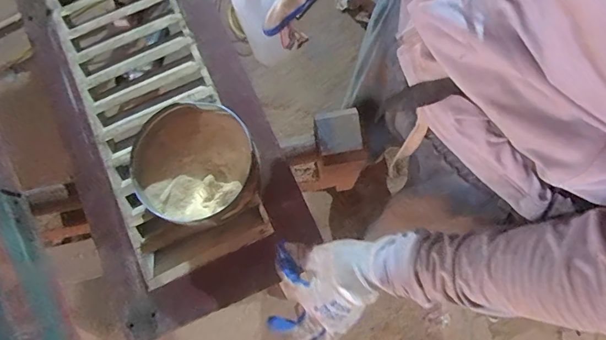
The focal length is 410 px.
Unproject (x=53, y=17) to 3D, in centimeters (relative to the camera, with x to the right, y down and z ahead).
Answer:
(-37.0, -22.6, 60.2)

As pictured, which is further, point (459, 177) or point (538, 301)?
point (459, 177)

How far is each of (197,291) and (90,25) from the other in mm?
421

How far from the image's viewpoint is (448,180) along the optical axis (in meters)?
0.395

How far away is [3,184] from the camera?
0.464m

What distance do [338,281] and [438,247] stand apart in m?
0.104

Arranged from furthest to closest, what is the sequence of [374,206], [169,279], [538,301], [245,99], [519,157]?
[374,206], [245,99], [169,279], [519,157], [538,301]

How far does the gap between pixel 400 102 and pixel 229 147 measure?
244 millimetres

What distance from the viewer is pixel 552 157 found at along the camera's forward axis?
0.274 metres

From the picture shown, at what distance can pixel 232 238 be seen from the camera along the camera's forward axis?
20.43 inches

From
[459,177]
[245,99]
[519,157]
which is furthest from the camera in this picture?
[245,99]

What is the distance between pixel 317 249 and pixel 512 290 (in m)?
0.197

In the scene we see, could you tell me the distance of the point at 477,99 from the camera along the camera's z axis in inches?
11.58

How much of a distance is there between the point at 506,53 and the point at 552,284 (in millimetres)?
162

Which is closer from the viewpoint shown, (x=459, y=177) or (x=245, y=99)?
(x=459, y=177)

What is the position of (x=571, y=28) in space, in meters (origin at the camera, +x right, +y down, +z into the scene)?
(0.129, -0.068, 0.195)

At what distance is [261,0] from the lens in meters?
0.400

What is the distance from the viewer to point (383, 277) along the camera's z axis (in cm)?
38.3

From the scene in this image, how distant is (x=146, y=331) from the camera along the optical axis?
0.495 metres

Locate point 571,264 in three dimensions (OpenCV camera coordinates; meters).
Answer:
(0.185, 0.065, 0.281)

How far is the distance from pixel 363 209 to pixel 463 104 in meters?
0.946

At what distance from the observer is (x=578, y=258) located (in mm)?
280

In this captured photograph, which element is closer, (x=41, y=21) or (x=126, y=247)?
(x=126, y=247)
